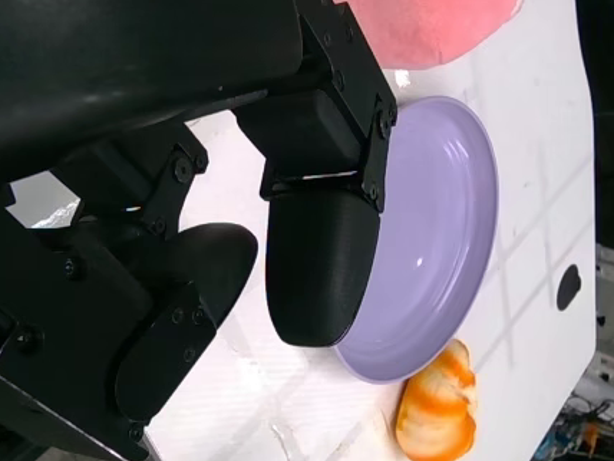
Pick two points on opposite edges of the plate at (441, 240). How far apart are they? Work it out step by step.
Real size ≈ 20.6 cm
Edges: (391, 381), (465, 105)
Size in the image = √((465 - 391)² + (381 - 105)²) = 286 px
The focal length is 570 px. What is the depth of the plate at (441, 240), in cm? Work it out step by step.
Distance from the camera = focal length · real size / size in the image = 570 · 20.6 / 286 = 41.1 cm
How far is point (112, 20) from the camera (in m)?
0.061
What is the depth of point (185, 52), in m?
0.069
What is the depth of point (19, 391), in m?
0.081
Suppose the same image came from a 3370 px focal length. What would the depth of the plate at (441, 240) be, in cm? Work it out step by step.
Distance from the camera = focal length · real size / size in the image = 3370 · 20.6 / 286 = 242.7 cm
